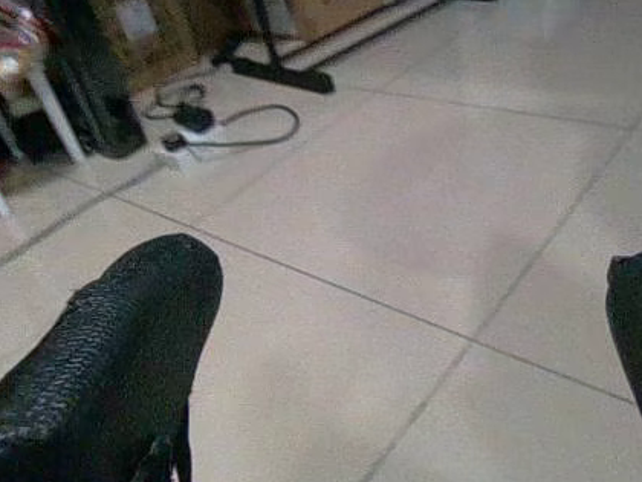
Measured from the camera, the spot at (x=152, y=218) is 112.1 centimeters away.
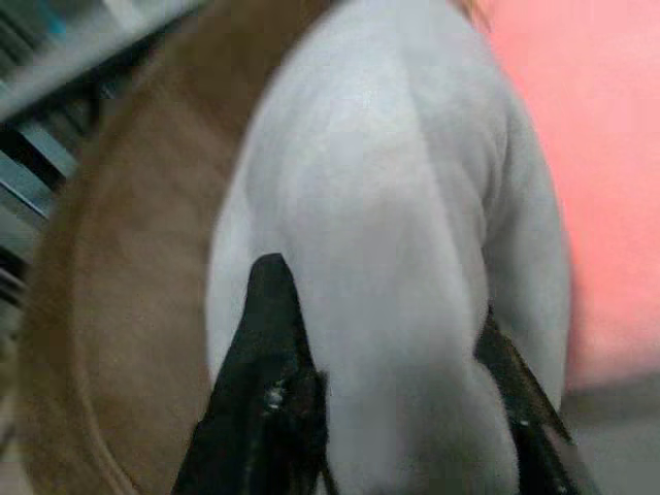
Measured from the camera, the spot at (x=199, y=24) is 38.5 centimeters away.
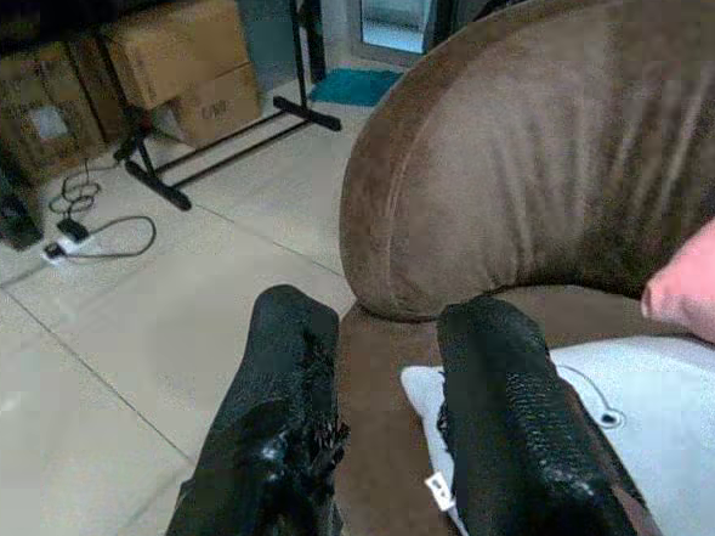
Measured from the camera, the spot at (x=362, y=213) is 54.9 centimeters away.
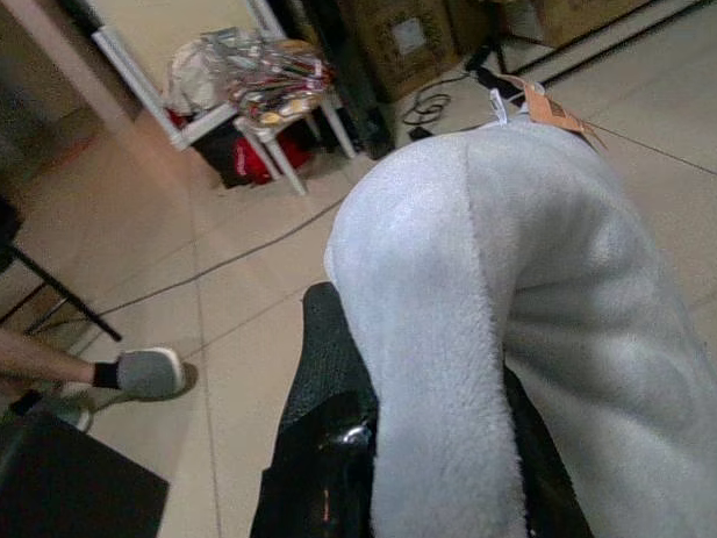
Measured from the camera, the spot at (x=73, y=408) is 120.5 centimeters away.
